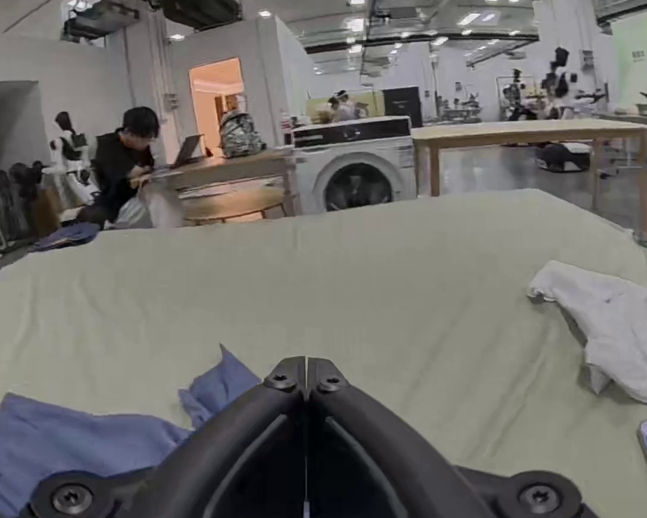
farther item, the point at (521, 347) vs the point at (134, 172): the point at (134, 172)
farther item, the point at (435, 134) vs the point at (49, 206): the point at (49, 206)
farther item, the point at (84, 249) vs the point at (521, 104): the point at (521, 104)
